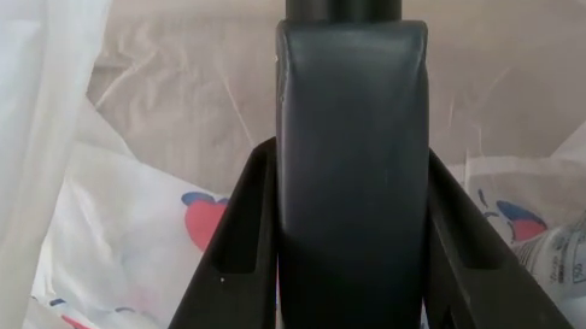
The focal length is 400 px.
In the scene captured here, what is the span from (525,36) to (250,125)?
0.552 feet

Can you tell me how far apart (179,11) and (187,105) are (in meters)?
0.059

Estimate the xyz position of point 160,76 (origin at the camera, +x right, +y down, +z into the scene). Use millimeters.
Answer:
(-71, -48, 216)

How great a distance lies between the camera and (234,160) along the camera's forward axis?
0.661ft

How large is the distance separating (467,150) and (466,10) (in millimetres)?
87

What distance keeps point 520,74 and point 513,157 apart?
51 millimetres

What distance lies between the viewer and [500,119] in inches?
8.48

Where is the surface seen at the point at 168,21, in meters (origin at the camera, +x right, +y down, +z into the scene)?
(-0.070, -0.081, 0.226)

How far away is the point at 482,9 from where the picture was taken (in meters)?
0.230

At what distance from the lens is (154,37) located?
0.731 ft

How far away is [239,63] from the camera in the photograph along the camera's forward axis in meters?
0.221

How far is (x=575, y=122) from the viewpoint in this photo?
0.213 m

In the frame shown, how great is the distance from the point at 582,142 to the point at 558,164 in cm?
1.9

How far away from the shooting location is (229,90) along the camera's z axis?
21.5 cm

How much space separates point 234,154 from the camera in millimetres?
203

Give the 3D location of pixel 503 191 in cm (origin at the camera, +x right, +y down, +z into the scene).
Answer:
(11.0, 1.4, 20.0)

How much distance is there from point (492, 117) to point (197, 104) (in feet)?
0.532

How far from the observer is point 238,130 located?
0.208 metres
